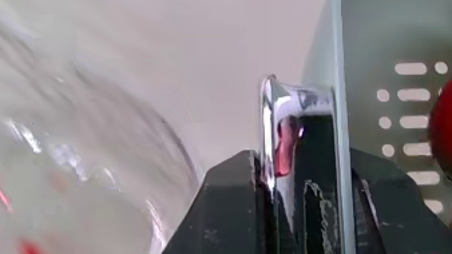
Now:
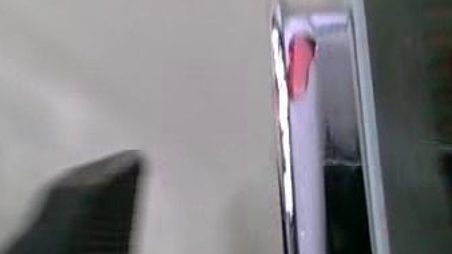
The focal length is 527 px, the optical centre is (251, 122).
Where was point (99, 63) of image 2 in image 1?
[157, 27]
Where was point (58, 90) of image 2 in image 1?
[137, 39]
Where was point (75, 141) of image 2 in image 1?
[148, 62]
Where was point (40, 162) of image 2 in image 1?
[131, 72]
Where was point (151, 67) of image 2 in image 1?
[183, 28]
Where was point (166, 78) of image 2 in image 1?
[191, 33]
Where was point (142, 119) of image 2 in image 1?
[181, 51]
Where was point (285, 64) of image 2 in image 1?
moved
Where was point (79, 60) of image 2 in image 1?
[146, 26]
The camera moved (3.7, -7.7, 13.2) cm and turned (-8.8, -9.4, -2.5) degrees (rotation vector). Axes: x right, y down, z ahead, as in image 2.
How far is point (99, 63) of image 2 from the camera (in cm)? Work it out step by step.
In image 1: (157, 27)
Lens distortion: small
With the camera's turn undone = (157, 27) rotated by (8.8, 9.4, 2.5) degrees = (249, -60)
Disparity in x = 249 - 99 = 150 px
Pixels from centre = 249 - 251 = -2 px
Depth = (focal length * move right - pixels from centre * move ahead) / disparity = (527 * 3.7 - (-2) * 13.2) / 150 = (1949.9 - (-26.4)) / 150 = 1976.3 / 150 = 13.2 cm
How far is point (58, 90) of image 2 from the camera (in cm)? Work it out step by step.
In image 1: (137, 39)
Lens distortion: small
With the camera's turn undone = (137, 39) rotated by (8.8, 9.4, 2.5) degrees = (228, -47)
Disparity in x = 228 - 58 = 170 px
Pixels from centre = 228 - 251 = -23 px
Depth = (focal length * move right - pixels from centre * move ahead) / disparity = (527 * 3.7 - (-23) * 13.2) / 170 = (1949.9 - (-303.6)) / 170 = 2253.5 / 170 = 13.3 cm
